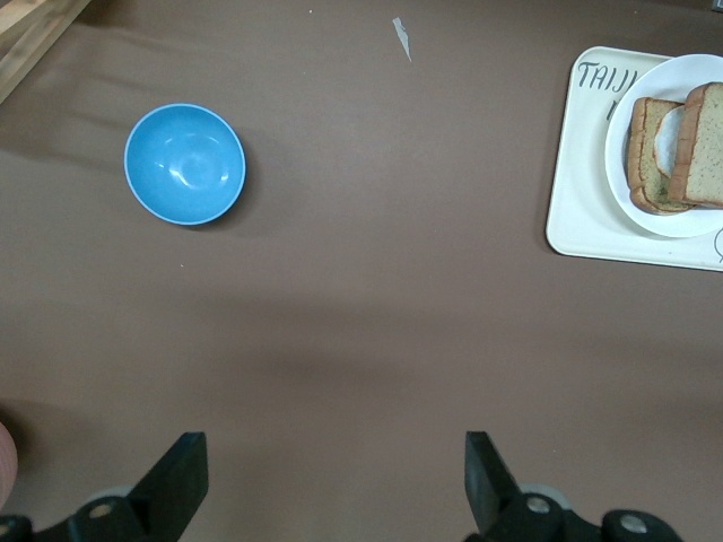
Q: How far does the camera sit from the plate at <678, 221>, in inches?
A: 23.2
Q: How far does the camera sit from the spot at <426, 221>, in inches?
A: 22.5
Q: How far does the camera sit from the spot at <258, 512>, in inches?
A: 24.1
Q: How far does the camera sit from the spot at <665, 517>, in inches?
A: 25.6
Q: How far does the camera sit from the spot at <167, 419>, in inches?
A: 23.1
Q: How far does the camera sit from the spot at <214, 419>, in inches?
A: 23.2
